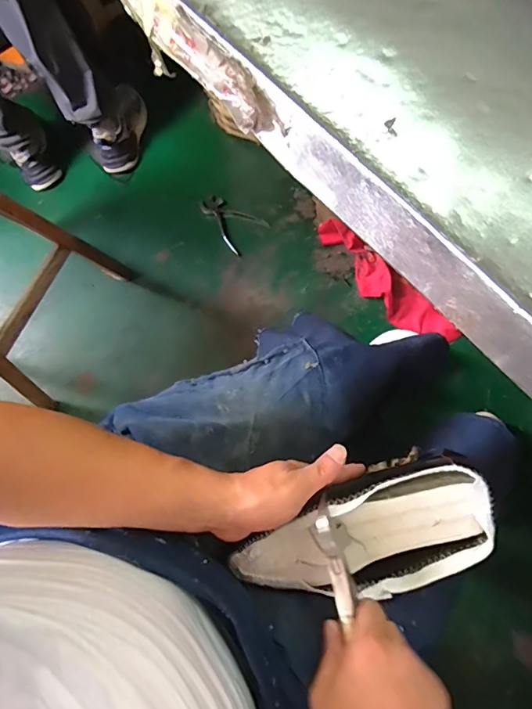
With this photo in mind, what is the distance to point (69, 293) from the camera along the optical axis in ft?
3.52

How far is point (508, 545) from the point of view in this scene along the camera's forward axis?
2.841ft

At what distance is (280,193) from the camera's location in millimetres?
1155

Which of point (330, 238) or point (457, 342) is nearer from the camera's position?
point (457, 342)

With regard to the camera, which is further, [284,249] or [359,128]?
[284,249]

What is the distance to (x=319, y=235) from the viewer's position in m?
1.07

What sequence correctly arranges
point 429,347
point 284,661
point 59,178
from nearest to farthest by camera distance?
1. point 284,661
2. point 429,347
3. point 59,178

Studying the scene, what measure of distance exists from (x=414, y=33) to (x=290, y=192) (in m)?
0.76

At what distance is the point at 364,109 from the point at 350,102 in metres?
0.01

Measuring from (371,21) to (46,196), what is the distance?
1047mm

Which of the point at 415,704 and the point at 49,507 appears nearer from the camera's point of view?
the point at 415,704

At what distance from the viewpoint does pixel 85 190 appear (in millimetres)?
1209

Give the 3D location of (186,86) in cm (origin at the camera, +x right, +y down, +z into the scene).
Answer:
(-20.4, -68.9, 116.2)

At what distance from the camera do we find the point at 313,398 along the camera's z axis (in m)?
0.48

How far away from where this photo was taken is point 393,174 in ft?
1.20

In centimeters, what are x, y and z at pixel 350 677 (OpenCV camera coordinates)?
(5.7, 21.7, 30.4)

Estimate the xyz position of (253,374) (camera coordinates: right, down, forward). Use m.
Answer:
(-0.014, 0.022, 0.502)

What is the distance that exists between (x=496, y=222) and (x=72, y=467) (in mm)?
365

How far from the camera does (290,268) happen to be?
3.502 feet

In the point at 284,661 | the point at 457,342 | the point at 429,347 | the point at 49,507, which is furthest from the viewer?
the point at 457,342

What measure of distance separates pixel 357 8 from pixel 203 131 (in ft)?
2.76

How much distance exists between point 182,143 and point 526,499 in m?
1.16

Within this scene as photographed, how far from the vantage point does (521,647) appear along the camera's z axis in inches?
30.93
